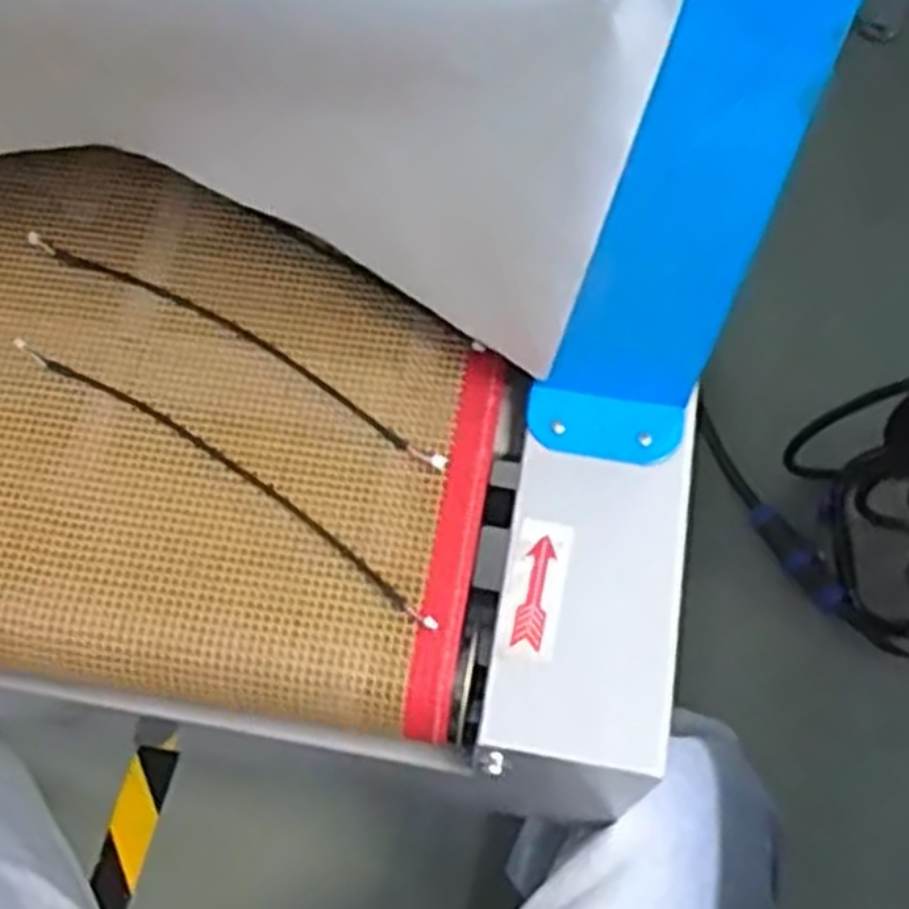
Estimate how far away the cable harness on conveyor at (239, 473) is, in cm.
55.8
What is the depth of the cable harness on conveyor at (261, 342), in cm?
59.3
